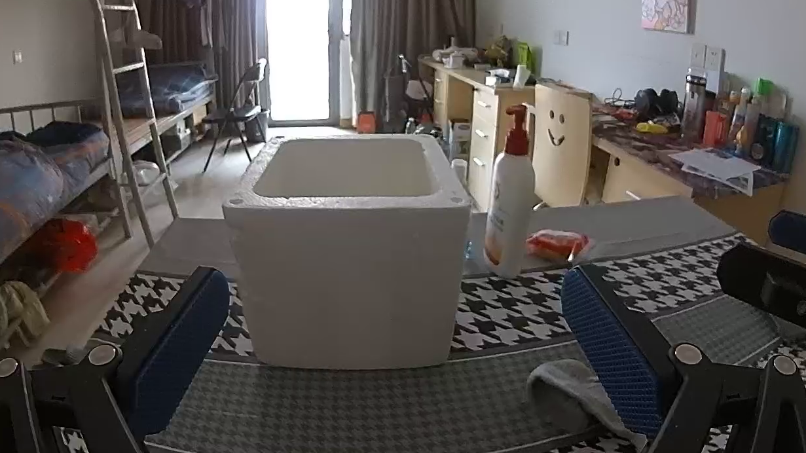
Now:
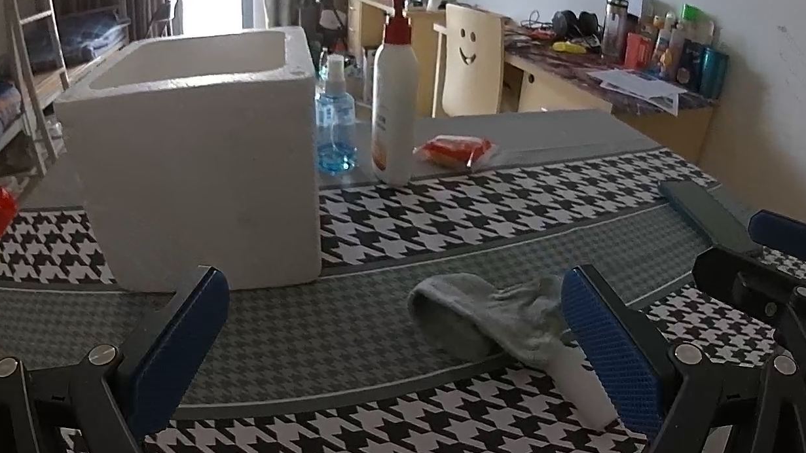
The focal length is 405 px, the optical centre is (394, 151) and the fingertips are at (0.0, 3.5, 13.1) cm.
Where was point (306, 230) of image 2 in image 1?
[445, 326]
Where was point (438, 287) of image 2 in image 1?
[552, 372]
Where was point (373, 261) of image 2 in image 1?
[491, 347]
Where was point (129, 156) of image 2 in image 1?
[295, 259]
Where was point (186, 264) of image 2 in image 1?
[331, 348]
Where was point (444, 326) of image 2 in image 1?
[554, 405]
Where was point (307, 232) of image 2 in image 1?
[445, 327]
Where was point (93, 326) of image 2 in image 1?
[232, 394]
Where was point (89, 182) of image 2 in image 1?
[249, 275]
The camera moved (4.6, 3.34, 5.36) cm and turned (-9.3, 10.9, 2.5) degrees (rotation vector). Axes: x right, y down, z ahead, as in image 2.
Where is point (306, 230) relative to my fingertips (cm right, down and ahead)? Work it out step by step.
In image 1: (445, 326)
Lens distortion: too large to triangulate
Depth ≈ 26.9 cm
Right of the camera ≈ -6.0 cm
Down from the camera ≈ 5.5 cm
From the fingertips = (right, down, depth) - fingertips = (-6.0, 5.5, 26.9) - (0.0, 3.5, 13.1) = (-6.0, 2.0, 13.8) cm
Would the fingertips close on that exact spot? no
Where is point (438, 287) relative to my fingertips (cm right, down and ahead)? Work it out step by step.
In image 1: (552, 372)
Lens distortion: too large to triangulate
Depth ≈ 25.3 cm
Right of the camera ≈ 2.9 cm
Down from the camera ≈ 8.9 cm
From the fingertips = (right, down, depth) - fingertips = (2.9, 8.9, 25.3) - (0.0, 3.5, 13.1) = (2.9, 5.4, 12.2) cm
Would the fingertips close on that exact spot? no
